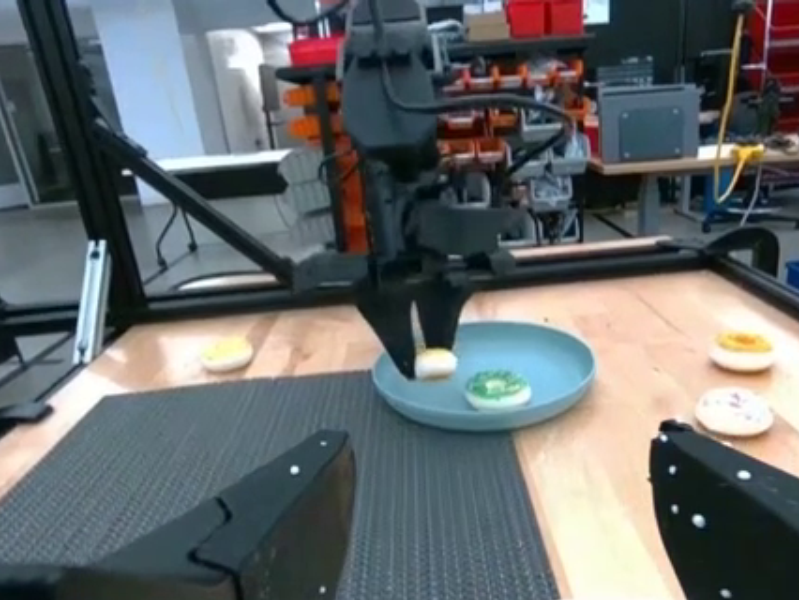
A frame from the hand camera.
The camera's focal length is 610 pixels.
Q1. In a right-to-left scan of the image, is the white donut @ (x=734, y=413) met before or after the midpoint?
A1. Before

Q2. If something were placed exactly halfway between the white donut @ (x=734, y=413) and the mint-iced donut @ (x=497, y=390), would it appear to the right of the white donut @ (x=734, y=413)?
A2. No

